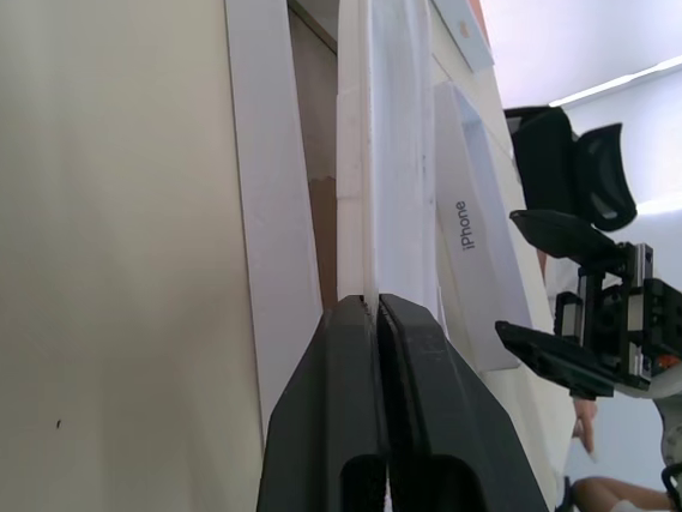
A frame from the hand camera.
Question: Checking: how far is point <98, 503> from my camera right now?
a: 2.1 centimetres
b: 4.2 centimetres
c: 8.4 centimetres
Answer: c

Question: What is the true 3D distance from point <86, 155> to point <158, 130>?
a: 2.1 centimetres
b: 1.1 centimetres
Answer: a

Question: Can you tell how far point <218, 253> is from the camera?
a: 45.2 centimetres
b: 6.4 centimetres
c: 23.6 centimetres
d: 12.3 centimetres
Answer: d

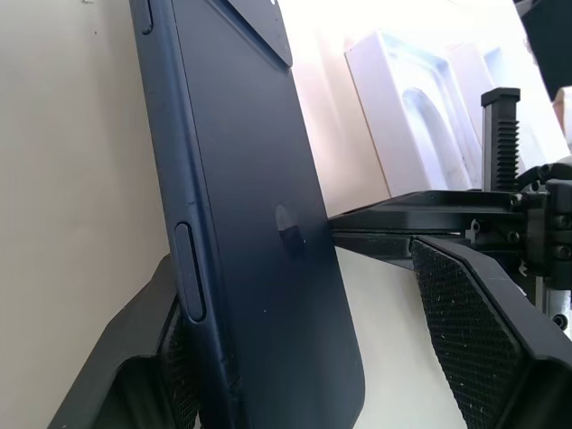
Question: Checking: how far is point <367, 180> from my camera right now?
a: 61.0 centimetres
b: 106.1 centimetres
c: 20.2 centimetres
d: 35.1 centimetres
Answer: c

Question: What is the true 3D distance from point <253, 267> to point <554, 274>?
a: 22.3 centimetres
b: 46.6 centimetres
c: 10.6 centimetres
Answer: c

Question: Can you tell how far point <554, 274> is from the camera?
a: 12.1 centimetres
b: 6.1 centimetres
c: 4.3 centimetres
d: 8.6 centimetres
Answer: a

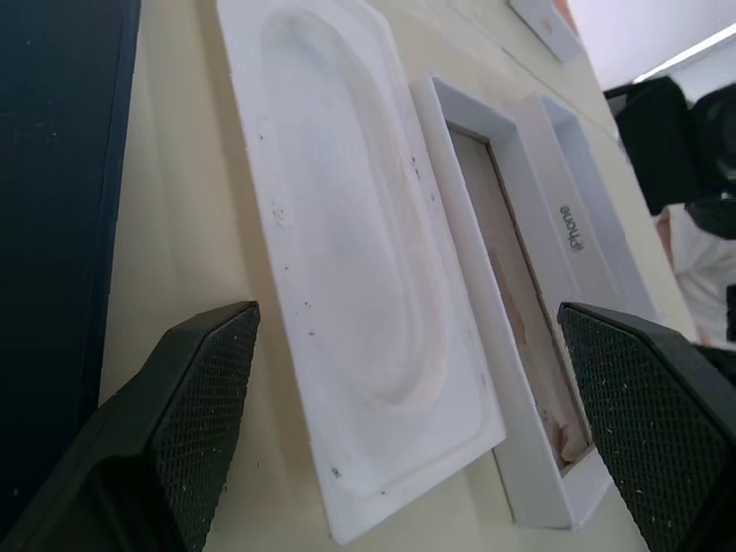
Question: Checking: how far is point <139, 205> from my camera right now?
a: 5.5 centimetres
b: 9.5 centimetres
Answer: b

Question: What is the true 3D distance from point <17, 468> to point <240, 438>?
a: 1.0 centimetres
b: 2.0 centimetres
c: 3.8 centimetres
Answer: c

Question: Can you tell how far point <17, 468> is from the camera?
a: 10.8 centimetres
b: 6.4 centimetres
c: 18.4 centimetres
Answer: b

